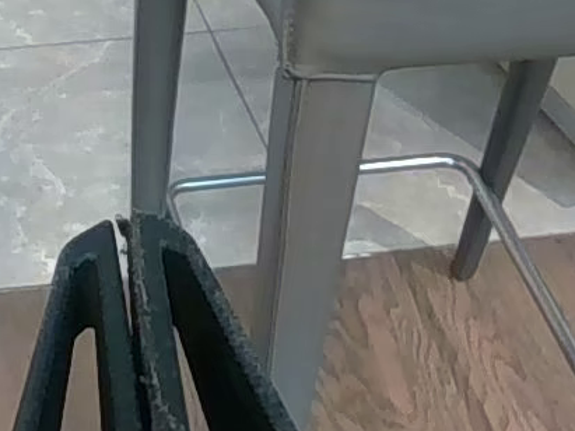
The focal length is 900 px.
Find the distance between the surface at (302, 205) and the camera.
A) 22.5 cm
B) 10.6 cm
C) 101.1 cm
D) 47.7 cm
D)
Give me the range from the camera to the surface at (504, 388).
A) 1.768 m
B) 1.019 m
B)
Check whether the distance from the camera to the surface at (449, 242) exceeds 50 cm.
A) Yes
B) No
A)
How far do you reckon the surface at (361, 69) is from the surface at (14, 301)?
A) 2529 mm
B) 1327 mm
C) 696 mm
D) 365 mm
C)
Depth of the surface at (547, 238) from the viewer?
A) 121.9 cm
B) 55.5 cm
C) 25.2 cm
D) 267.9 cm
A)
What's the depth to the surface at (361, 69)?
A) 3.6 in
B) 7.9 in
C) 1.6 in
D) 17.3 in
D)
